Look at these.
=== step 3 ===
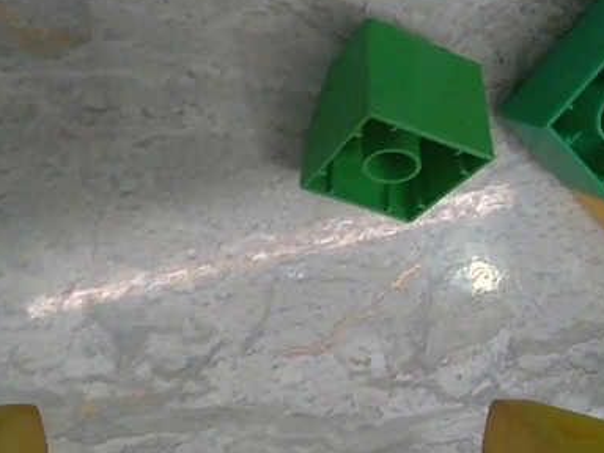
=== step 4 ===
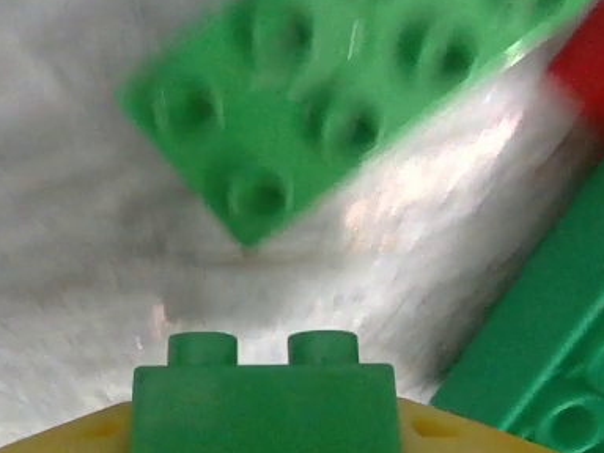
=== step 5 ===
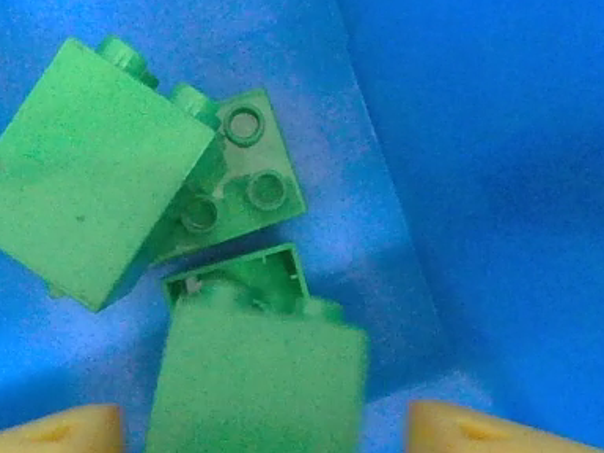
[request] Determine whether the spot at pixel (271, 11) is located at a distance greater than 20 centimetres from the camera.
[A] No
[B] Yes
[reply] A
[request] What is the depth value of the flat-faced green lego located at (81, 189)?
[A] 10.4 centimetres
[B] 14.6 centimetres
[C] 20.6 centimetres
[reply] A
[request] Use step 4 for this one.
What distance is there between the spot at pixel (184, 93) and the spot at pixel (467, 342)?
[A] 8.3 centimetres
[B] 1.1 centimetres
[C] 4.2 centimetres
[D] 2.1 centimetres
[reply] A
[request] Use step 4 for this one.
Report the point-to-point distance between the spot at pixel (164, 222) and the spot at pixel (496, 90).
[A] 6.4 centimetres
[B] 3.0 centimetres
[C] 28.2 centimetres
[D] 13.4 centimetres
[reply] A
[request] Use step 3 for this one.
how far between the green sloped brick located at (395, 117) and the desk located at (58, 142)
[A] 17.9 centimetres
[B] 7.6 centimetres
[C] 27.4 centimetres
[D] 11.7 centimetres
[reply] B
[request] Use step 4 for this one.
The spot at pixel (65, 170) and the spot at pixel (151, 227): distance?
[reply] 1.8 centimetres.
